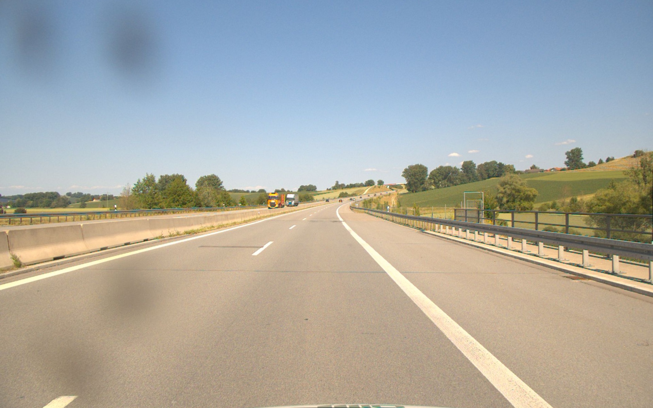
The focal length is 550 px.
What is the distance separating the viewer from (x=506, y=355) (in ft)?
18.6

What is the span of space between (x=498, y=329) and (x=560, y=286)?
434 cm

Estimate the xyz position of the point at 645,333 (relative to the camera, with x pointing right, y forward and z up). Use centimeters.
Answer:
(379, 664, -153)

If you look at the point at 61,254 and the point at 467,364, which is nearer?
the point at 467,364

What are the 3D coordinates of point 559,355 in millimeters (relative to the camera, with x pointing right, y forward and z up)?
(2327, 5611, -1511)

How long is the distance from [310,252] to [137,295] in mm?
8702

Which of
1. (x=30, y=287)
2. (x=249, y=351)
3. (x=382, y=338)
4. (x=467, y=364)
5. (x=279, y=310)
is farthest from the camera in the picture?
(x=30, y=287)

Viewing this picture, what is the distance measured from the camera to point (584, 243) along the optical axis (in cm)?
1298

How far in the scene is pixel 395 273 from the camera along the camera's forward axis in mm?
12310

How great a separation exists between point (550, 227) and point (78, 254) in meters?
14.4

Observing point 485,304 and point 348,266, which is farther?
point 348,266

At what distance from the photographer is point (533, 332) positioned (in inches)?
265

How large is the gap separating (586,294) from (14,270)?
452 inches

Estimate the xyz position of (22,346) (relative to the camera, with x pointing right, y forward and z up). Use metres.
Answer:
(-3.31, 5.88, -1.49)

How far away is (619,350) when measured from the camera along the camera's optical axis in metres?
5.92

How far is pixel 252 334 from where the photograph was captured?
21.5ft

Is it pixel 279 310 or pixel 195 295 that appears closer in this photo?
pixel 279 310

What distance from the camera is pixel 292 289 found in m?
9.94

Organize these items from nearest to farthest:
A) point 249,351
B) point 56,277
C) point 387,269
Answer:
1. point 249,351
2. point 56,277
3. point 387,269

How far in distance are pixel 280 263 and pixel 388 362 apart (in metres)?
9.16

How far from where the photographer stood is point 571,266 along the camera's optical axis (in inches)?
516

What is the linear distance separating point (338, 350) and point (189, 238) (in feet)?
62.0

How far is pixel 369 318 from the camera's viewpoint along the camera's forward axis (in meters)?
7.51
